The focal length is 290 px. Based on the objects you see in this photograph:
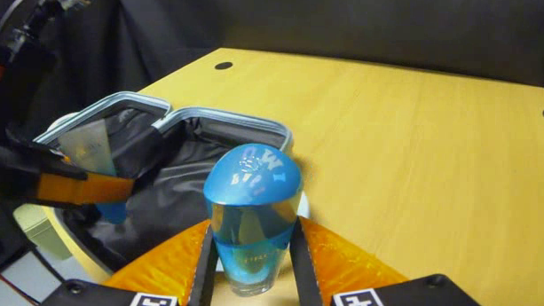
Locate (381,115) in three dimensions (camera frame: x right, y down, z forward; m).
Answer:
(0.209, -0.073, 0.512)

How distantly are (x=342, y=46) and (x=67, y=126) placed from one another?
717mm

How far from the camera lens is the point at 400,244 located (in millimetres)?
315

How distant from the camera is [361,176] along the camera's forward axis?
1.345 ft

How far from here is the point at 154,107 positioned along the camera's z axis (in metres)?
0.548

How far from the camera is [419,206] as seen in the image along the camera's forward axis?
0.351 meters

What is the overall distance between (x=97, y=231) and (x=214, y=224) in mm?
350

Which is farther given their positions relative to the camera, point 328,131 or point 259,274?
point 328,131

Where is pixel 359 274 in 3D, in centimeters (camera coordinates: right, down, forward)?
(3.4, 5.5, 9.8)

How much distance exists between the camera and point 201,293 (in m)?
0.089

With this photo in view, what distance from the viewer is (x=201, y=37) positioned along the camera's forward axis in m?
0.851

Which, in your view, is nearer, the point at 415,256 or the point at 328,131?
the point at 415,256

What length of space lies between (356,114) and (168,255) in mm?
482

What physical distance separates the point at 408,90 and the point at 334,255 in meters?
0.568

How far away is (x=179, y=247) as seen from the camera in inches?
4.69

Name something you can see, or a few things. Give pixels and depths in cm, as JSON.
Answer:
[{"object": "wooden table", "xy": [413, 160], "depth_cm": 41.5}]

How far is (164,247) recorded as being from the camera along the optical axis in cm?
11.8

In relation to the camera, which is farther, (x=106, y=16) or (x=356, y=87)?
(x=106, y=16)
